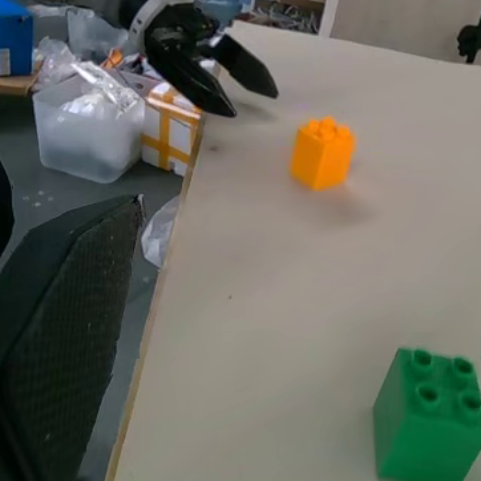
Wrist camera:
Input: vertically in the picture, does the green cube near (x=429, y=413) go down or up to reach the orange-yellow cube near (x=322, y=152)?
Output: Up.
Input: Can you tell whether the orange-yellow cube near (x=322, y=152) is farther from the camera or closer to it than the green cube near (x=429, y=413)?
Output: Farther.
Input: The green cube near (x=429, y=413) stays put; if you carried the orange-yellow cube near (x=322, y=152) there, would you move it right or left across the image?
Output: Right.
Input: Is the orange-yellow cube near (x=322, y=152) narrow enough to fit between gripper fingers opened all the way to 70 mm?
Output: Yes.
